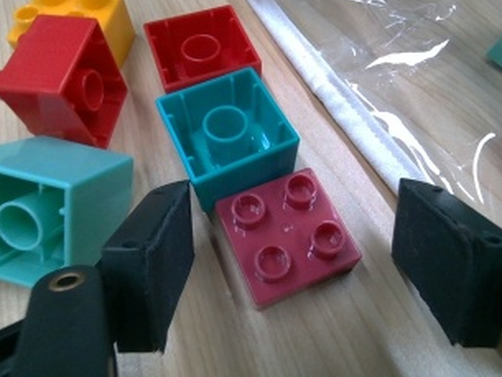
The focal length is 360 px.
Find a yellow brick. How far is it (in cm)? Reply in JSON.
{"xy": [89, 2], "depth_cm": 12.8}
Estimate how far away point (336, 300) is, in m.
0.100
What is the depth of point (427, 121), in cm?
13.1
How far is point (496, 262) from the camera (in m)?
0.061
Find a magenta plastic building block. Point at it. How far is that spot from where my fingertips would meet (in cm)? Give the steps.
Where the fingertips would meet: pixel (292, 200), depth ~ 11.2 cm
Magenta plastic building block: pixel (290, 239), depth ~ 9.7 cm
Forward = object depth - fingertip depth = 9.7 - 11.2 = -1.5 cm
Right of the fingertips ~ -0.2 cm
Down from the fingertips ~ 1.0 cm
Distance = sqrt(forward**2 + right**2 + down**2) = sqrt((-1.5)**2 + (-0.2)**2 + 1.0**2) = 1.8 cm
